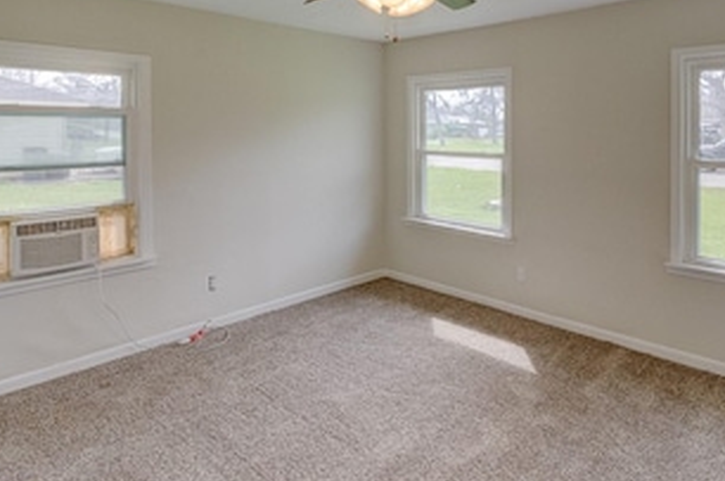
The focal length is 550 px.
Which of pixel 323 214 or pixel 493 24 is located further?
pixel 323 214

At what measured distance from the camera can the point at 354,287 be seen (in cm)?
520

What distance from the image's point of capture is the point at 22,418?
3357 mm

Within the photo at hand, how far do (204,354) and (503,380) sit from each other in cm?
193

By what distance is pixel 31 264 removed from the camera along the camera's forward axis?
11.9 ft

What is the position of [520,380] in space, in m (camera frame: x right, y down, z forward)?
(0.97, 0.79, 3.32)

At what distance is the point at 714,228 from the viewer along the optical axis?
308cm

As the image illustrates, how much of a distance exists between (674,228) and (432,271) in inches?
88.9

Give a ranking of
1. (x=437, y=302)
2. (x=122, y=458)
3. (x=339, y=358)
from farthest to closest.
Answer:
(x=437, y=302), (x=339, y=358), (x=122, y=458)

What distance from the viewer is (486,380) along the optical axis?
335 centimetres

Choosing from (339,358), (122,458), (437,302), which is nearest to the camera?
(122,458)

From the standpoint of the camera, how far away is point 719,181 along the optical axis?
9.87ft

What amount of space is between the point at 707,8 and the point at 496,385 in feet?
8.39

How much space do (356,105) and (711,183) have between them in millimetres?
3048

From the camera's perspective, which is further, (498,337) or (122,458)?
(498,337)

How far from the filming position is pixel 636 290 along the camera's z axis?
11.5 ft

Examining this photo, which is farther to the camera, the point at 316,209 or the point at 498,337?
the point at 316,209

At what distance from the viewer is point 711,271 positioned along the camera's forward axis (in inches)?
121

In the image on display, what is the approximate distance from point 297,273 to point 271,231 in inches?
17.9

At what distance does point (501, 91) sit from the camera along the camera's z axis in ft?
13.8

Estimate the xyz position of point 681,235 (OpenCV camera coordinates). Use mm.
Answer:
(2003, -31, 3183)

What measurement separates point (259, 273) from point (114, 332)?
3.40 ft

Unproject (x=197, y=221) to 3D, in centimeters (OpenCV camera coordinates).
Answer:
(-111, -19, 424)
